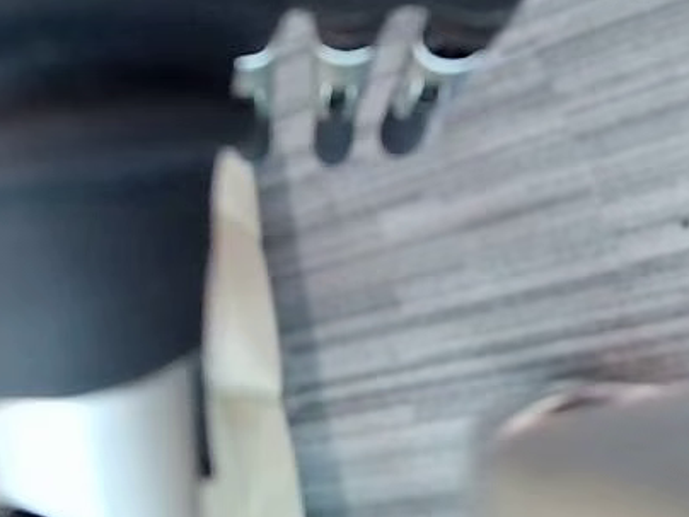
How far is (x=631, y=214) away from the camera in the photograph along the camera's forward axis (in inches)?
23.14

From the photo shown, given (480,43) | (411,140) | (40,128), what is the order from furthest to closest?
1. (411,140)
2. (480,43)
3. (40,128)

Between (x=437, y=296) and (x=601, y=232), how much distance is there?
0.17 metres

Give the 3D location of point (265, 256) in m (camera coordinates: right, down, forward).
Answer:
(-0.107, -0.002, 0.684)

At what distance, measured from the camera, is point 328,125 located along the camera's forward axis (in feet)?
0.54

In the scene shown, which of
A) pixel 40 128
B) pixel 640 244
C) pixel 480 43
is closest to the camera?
pixel 40 128

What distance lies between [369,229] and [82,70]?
617 millimetres

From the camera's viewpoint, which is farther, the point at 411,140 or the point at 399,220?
the point at 399,220

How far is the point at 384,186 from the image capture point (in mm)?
669

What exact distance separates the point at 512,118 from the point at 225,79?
2.125ft

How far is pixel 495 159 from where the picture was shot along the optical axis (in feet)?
2.10

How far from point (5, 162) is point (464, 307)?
1.918 feet

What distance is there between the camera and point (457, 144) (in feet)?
2.16

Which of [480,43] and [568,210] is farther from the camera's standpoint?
[568,210]

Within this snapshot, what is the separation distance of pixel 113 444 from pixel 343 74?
0.366 feet

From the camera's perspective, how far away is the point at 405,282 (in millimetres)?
624

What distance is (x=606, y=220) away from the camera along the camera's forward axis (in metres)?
0.59

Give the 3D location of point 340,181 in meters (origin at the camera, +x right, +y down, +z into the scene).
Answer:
(-0.008, -0.101, 0.689)

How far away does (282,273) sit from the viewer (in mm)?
667

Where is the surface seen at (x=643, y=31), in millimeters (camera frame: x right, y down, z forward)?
(330, -255, 650)

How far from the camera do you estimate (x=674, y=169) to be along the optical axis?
59.3cm

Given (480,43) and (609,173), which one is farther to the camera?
(609,173)

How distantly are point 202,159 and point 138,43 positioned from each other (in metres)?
0.01
